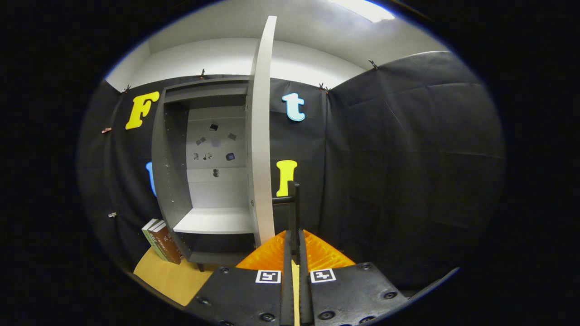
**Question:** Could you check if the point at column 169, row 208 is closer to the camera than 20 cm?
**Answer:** nope

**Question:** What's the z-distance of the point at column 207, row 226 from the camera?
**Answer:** about 47.9 cm

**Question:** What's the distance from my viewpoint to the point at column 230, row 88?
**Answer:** about 42.4 cm

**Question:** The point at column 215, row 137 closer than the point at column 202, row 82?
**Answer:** nope

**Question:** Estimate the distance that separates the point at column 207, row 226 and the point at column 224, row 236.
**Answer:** about 27.1 cm

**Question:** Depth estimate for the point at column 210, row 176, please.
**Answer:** about 68.6 cm

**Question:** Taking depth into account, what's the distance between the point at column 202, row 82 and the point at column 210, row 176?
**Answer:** about 52.4 cm

